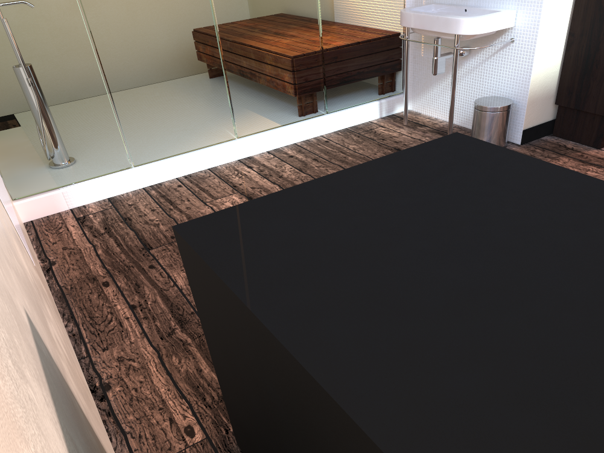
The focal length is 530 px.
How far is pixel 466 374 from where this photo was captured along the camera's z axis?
2.26ft

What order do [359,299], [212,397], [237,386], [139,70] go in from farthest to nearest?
[139,70]
[212,397]
[237,386]
[359,299]

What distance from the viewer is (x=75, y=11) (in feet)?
8.80

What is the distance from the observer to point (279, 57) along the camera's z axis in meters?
3.36

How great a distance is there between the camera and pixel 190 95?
10.4 ft

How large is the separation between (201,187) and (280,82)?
2.87 feet

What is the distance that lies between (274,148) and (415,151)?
2.33 meters

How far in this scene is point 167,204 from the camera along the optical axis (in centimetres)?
300

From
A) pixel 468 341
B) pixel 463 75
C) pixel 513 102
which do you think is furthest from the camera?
pixel 463 75

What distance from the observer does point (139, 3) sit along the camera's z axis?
9.26ft

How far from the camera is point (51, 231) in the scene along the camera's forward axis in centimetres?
282

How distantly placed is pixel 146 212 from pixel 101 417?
1.42m

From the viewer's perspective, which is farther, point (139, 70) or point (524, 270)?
point (139, 70)

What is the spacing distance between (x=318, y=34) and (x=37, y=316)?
2.76 m

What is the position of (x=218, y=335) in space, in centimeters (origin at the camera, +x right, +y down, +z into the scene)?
(-18, 23, 114)

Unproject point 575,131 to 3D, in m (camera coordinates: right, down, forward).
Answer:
(1.65, -0.57, 3.25)

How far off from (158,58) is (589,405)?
9.34ft

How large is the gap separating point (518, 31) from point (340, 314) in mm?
2816

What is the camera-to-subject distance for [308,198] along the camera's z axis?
1.16m

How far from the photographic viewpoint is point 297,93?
354 cm

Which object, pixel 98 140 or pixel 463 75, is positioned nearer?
pixel 98 140

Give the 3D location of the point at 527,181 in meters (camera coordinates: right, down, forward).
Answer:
(0.48, -0.09, 1.14)

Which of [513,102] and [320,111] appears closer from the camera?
[513,102]
